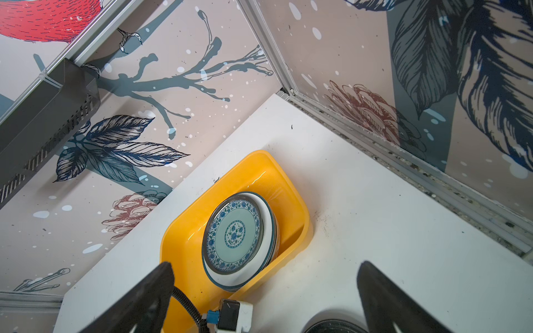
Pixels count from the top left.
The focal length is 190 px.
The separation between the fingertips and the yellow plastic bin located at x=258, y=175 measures 0.402 m.
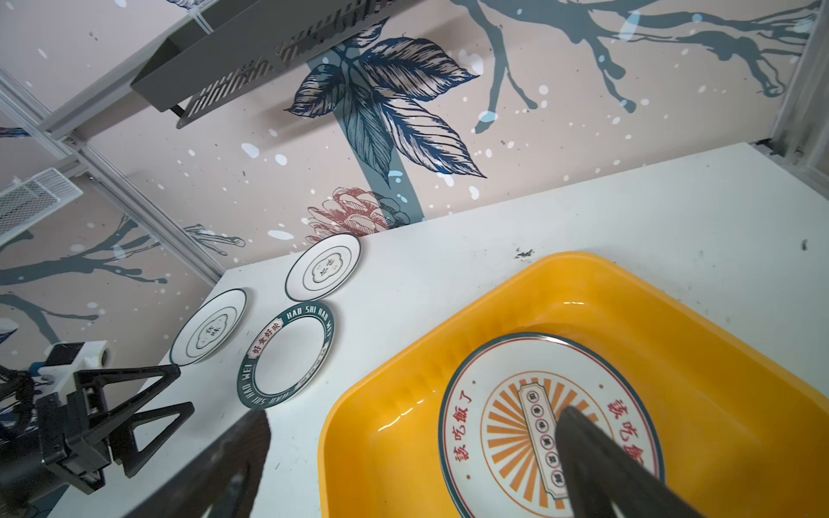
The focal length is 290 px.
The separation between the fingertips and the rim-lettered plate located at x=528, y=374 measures 0.249 m.
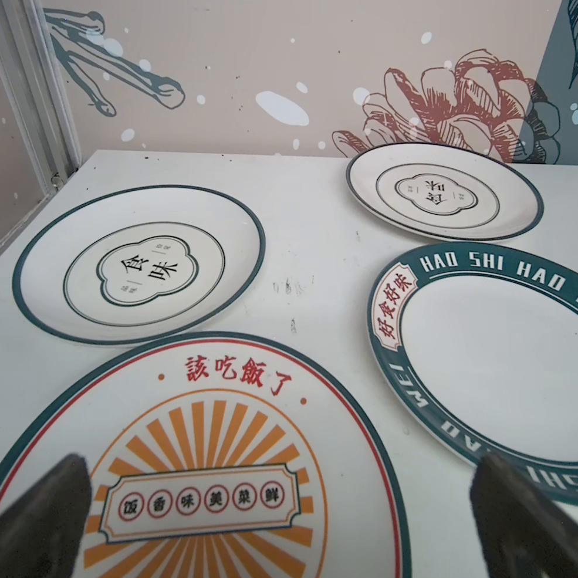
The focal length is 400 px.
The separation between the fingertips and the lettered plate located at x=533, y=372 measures 0.211 m.
